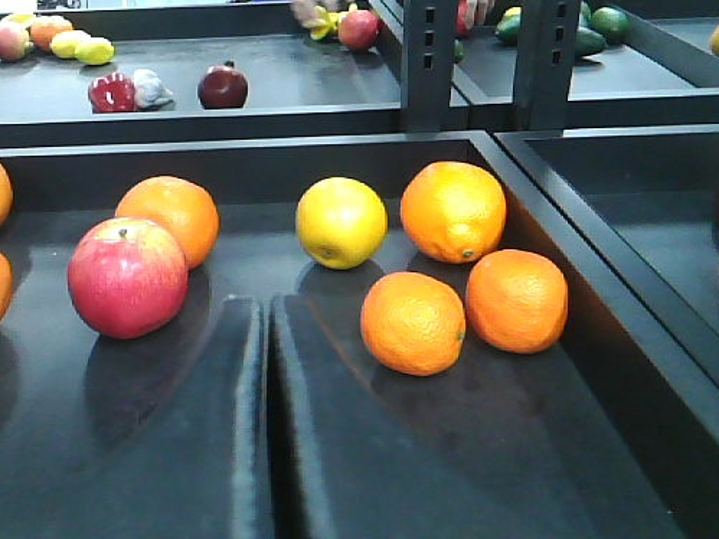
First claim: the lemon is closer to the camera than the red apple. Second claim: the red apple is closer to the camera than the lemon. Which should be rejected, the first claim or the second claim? the second claim
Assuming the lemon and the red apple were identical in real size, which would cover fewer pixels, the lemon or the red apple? the red apple
